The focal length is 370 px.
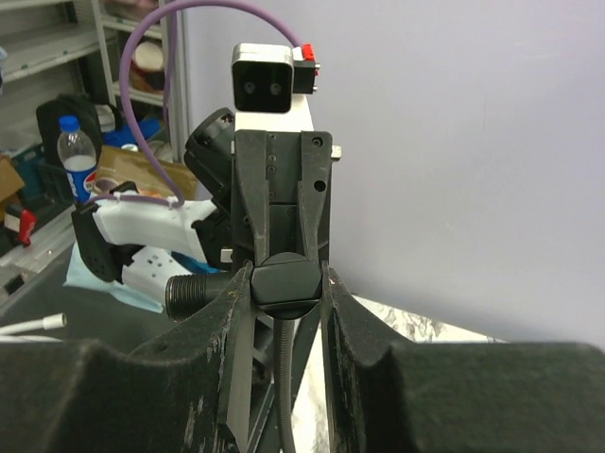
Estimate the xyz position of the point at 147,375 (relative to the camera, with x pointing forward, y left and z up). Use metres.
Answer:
(0.045, 0.019, -0.018)

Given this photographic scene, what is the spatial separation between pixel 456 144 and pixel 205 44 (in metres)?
0.422

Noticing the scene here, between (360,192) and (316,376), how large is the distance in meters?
0.329

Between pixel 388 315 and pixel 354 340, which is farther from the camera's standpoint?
pixel 388 315

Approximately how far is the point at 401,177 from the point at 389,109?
118 mm

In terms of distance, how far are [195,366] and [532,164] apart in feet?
2.051

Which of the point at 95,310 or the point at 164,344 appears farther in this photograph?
the point at 95,310

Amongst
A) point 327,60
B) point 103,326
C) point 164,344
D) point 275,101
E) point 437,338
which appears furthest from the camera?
point 437,338

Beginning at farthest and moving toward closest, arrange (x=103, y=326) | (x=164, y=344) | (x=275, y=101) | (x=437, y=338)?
(x=437, y=338), (x=103, y=326), (x=275, y=101), (x=164, y=344)

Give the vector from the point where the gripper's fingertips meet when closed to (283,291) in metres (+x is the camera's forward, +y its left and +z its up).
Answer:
(-0.026, 0.001, -0.001)

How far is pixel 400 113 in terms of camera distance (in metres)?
0.569

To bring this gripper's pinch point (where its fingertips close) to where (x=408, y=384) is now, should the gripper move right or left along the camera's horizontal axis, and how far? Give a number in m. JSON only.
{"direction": "right", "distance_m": 0.016}

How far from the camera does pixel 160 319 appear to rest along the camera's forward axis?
0.667 meters

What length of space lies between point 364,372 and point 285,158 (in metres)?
0.229

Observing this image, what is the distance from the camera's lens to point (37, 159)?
199.0 centimetres

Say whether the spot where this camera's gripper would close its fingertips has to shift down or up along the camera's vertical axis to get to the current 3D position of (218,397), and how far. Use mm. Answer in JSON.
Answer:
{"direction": "down", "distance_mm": 17}

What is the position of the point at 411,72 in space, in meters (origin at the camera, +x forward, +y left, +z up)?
(0.531, -0.153, 0.225)

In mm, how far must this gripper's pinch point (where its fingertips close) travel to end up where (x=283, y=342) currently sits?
32

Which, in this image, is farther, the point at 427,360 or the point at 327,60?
the point at 327,60

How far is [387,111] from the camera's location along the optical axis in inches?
22.54

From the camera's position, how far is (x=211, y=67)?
60.0 cm

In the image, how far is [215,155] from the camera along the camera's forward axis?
0.334 meters

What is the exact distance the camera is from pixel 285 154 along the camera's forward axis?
0.261m

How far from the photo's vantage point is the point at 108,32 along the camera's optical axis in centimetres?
217.9

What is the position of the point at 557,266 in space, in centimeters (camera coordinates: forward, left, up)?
(64.6, -44.4, -6.7)

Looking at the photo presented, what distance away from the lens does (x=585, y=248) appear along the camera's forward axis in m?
0.613

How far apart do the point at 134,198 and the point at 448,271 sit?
0.565 metres
